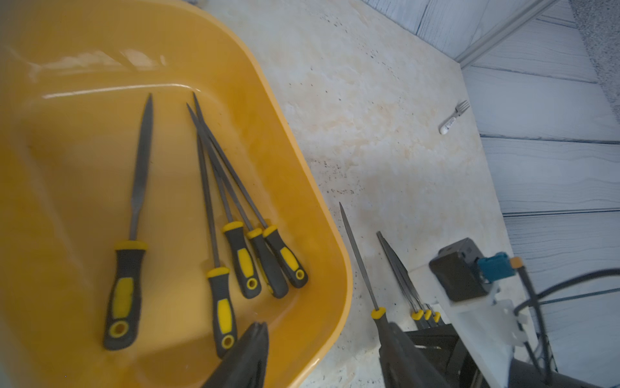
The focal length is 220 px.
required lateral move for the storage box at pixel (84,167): left
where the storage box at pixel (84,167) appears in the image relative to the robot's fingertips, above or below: above
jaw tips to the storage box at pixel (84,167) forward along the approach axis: 3.1 in
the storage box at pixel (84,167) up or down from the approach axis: up
